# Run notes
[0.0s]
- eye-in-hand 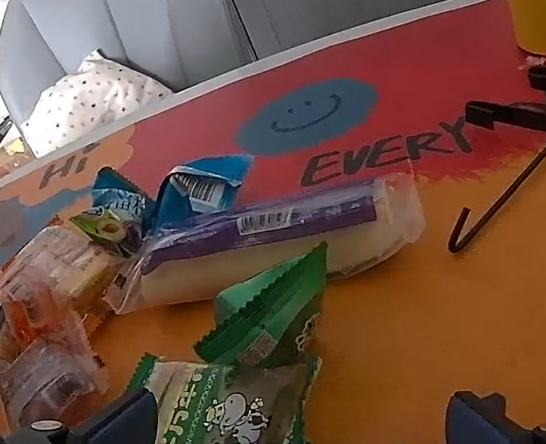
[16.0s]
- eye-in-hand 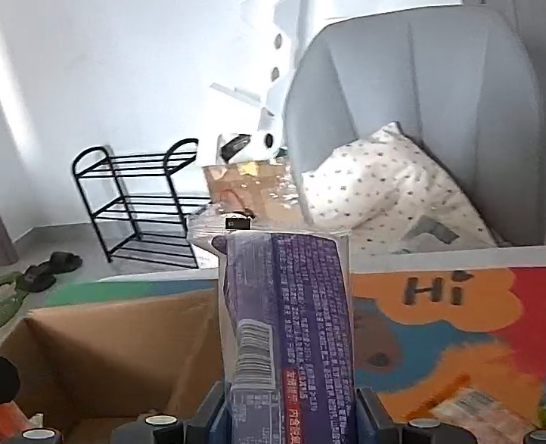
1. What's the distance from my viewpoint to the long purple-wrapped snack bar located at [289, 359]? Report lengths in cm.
12.9
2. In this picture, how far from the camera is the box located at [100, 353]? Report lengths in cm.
36.7
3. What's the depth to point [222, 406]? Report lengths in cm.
11.8
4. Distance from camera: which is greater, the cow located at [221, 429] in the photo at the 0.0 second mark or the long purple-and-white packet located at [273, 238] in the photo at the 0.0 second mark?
long purple-and-white packet
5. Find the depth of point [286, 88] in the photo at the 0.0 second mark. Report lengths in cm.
41.3
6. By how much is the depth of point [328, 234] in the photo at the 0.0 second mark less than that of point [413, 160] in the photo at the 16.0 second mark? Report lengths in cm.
73.1
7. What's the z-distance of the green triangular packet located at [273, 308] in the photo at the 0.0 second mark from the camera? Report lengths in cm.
17.9
